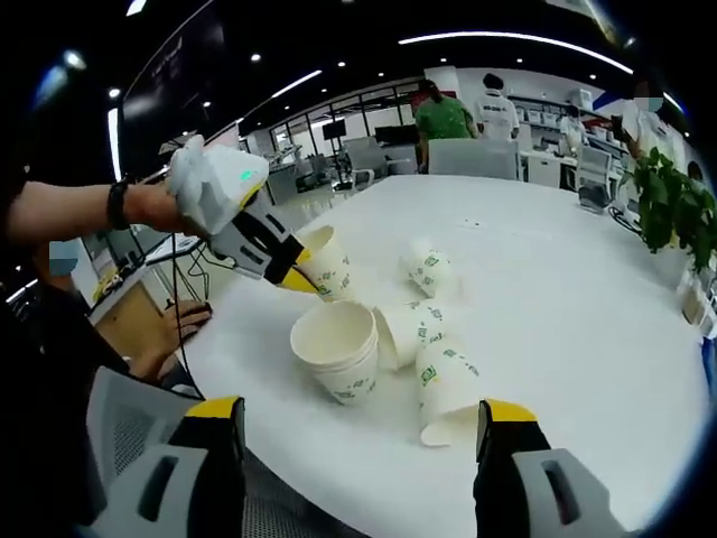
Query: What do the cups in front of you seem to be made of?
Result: They seem to be made of paper.
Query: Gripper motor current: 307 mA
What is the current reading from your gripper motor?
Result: 307 mA
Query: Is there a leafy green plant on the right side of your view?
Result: Yes, there is
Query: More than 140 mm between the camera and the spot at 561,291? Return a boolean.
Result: True
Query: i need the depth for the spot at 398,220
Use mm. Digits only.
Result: 615
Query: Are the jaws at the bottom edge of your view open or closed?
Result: Open
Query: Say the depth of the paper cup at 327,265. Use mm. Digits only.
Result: 255
